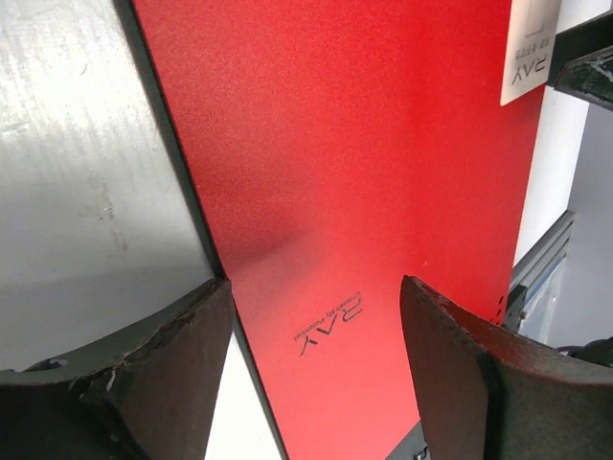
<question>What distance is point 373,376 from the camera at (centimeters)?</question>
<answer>Estimated at 23.8 cm.</answer>
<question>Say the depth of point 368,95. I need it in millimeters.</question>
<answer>Approximately 162 mm.</answer>
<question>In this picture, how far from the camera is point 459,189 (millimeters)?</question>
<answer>237 mm.</answer>
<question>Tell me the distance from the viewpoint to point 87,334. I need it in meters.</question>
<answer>Maybe 0.115 m.</answer>
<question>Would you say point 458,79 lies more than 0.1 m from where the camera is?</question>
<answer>Yes.</answer>
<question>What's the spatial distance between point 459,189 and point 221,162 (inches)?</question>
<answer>About 6.2 in, straight-line.</answer>
